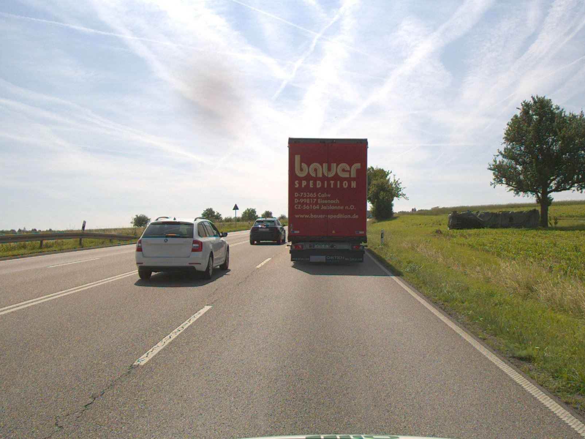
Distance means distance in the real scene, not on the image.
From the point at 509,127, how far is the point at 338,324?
52.6 m

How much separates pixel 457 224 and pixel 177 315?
50.7 m

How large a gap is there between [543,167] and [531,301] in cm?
4429

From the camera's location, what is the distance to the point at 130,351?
686 centimetres

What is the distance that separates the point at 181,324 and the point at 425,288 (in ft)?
20.0

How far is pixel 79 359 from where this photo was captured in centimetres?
648

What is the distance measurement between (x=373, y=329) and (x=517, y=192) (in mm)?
51948

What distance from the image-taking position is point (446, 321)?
8.69 meters

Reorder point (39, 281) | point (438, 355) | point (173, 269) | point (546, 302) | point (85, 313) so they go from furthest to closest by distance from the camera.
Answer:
point (39, 281)
point (173, 269)
point (546, 302)
point (85, 313)
point (438, 355)

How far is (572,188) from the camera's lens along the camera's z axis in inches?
2167

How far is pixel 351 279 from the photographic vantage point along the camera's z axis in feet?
48.6

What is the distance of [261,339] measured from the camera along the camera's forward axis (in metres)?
7.51

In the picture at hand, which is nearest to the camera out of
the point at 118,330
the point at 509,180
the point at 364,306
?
the point at 118,330

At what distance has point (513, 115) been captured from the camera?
188 ft

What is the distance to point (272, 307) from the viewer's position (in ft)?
33.3

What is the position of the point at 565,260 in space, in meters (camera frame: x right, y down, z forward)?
(10.12, 1.45, 21.44)

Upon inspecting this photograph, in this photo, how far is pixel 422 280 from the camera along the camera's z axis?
13928 millimetres

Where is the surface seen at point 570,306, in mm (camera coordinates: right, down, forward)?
(4897, 1464, 10199)

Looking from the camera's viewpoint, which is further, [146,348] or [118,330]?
[118,330]

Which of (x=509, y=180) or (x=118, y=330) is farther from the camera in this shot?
(x=509, y=180)

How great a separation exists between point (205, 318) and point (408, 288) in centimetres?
542

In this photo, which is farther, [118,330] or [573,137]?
[573,137]

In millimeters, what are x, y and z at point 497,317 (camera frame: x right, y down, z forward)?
(2903, 1328, 8246)
